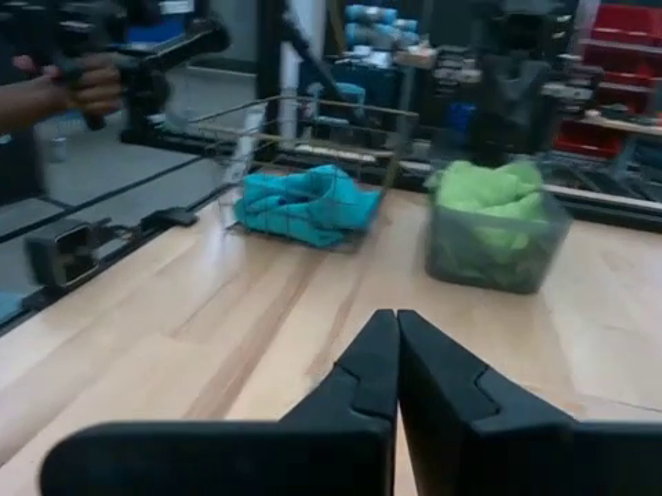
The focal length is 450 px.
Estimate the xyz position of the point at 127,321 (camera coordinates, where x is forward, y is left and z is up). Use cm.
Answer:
(36.3, 16.1, -5.9)

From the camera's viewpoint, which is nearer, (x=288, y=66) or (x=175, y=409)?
(x=175, y=409)

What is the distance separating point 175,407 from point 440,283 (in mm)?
279

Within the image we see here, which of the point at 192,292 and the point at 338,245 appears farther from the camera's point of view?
the point at 338,245

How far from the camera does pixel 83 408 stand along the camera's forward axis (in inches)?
11.18

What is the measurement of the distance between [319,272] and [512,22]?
0.343 metres

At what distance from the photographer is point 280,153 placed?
76.7 cm

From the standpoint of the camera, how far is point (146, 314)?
37.4 cm

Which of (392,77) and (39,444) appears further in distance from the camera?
(392,77)

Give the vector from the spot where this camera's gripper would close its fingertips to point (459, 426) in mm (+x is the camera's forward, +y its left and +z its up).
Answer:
(-48, -1, -6)

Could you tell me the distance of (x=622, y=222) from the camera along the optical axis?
0.653m

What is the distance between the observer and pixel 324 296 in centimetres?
41.7

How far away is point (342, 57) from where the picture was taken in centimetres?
275.0

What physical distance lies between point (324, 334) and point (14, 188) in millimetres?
2927

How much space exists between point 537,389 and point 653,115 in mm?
3182

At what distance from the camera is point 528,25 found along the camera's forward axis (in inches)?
18.61

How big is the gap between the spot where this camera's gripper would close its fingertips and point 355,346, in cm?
2.8

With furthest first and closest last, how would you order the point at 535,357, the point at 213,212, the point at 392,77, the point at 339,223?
the point at 392,77
the point at 213,212
the point at 339,223
the point at 535,357

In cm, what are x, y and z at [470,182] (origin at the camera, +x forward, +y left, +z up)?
(49.3, -15.7, 7.3)

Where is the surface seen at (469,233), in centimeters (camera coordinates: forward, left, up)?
(43.1, -13.6, 1.4)

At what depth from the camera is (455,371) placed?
72 mm

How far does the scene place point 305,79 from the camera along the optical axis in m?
0.732

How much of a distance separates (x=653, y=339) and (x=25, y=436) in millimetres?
491

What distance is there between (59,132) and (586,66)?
3.752 meters

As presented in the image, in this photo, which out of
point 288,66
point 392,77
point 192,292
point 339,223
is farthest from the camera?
point 392,77

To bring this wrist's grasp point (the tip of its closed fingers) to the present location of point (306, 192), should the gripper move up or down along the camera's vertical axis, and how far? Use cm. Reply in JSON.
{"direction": "up", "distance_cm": 8.0}

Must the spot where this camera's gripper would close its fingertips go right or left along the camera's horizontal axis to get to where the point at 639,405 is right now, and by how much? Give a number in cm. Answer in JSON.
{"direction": "right", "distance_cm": 21.3}
